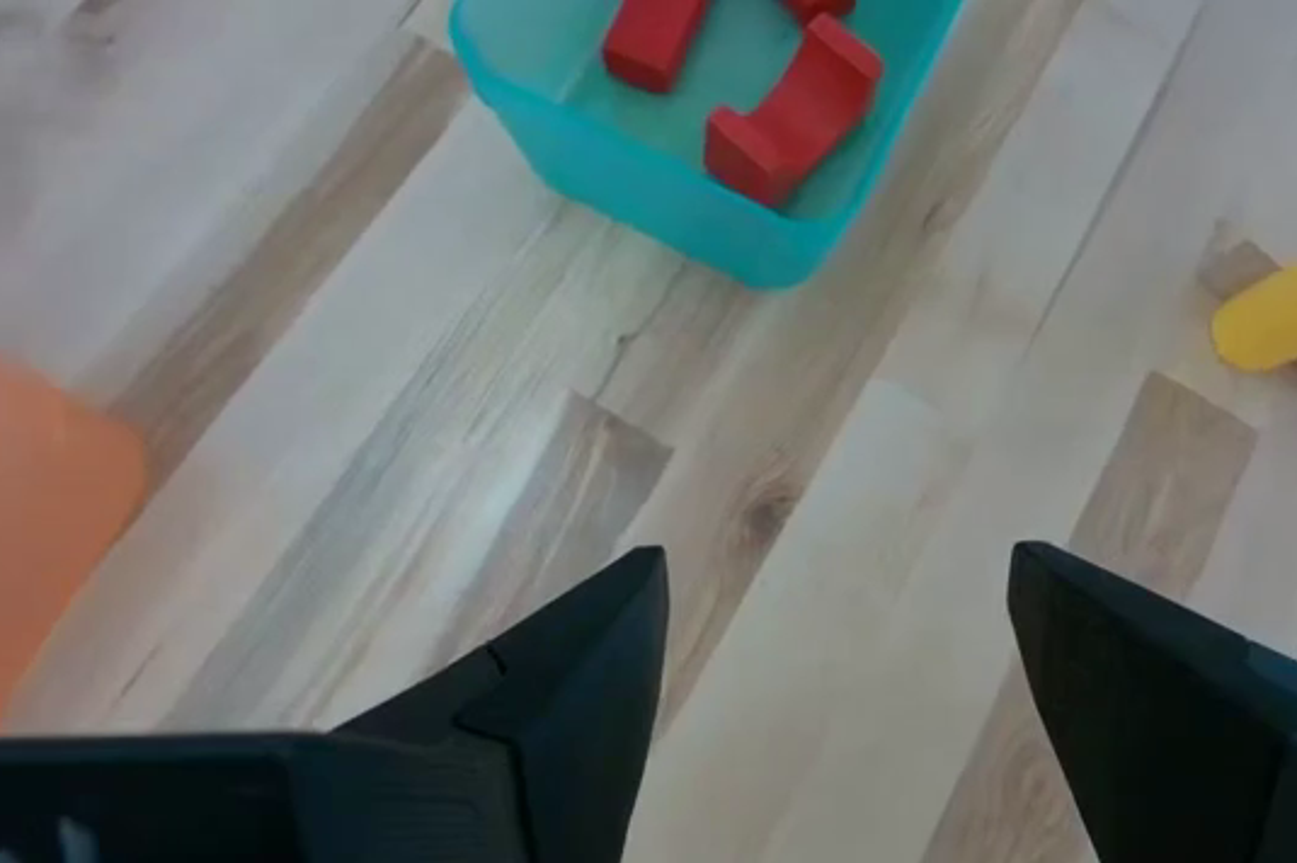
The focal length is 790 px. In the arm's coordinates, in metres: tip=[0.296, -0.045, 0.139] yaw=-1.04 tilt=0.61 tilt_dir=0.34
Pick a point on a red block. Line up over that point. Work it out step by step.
Red block: at (772, 144)
Spot straight below the gripper: (740, 616)
Error right in the picture ≈ 0.005 m
Error up in the picture ≈ 0.148 m
Picture right, in the arm's axes = (cos(yaw), sin(yaw)) = (cos(-1.04), sin(-1.04)) = (0.506, -0.862)
Picture up, in the arm's axes = (-sin(yaw), cos(yaw)) = (0.862, 0.506)
Move = error right · picture right + error up · picture up = 0.005 · (0.506, -0.862) + 0.148 · (0.862, 0.506) = (0.130, 0.071) m
Target = tip + move = (0.296, -0.045) + (0.130, 0.071) = (0.426, 0.026) m
Distance to move = √(0.130² + 0.071²) = 0.148 m
Already lined up (within 0.02 m)? 0.148 ≥ 0.02, so no
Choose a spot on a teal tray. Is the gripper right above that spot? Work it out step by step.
Teal tray: at (609, 136)
Spot straight below the gripper: (740, 616)
Error right in the picture ≈ -0.044 m
Error up in the picture ≈ 0.127 m
Picture right, in the arm's axes = (cos(yaw), sin(yaw)) = (cos(-1.04), sin(-1.04)) = (0.506, -0.862)
Picture up, in the arm's axes = (-sin(yaw), cos(yaw)) = (0.862, 0.506)
Move = error right · picture right + error up · picture up = -0.044 · (0.506, -0.862) + 0.127 · (0.862, 0.506) = (0.087, 0.102) m
Target = tip + move = (0.296, -0.045) + (0.087, 0.102) = (0.383, 0.057) m
Distance to move = √(0.087² + 0.102²) = 0.134 m
Lined up (within 0.02 m)? 0.134 ≥ 0.02, so no
